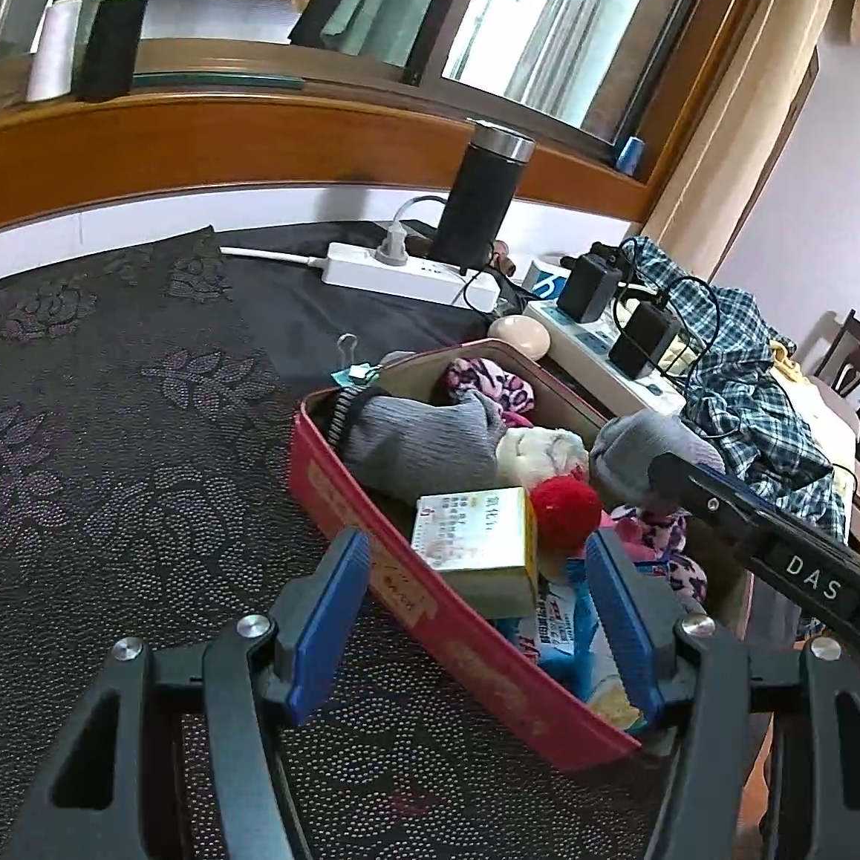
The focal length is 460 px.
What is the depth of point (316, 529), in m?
0.228
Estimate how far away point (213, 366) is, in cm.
28.5
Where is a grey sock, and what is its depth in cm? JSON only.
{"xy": [642, 452], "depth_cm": 20.3}
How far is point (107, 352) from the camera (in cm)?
25.0
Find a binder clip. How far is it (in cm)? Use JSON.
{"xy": [356, 373], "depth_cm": 23.4}
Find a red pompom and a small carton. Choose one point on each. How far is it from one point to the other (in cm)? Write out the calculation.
Red pompom: pixel (565, 512), depth ≈ 22.8 cm
Small carton: pixel (478, 538), depth ≈ 18.8 cm
Offset across the image ≈ 4.5 cm
Depth offset = 22.8 − 18.8 = 4.0 cm
Total distance = √(offset across the image² + depth offset²) = √(4.5² + 4.0²) = 6.0 cm
